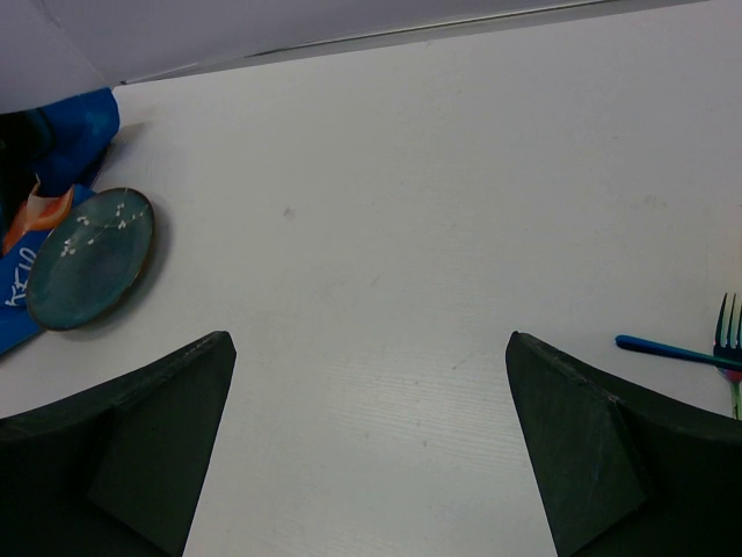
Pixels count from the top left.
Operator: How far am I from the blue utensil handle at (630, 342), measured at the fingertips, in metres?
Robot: 0.287m
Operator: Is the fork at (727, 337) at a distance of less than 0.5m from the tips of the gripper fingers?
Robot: Yes
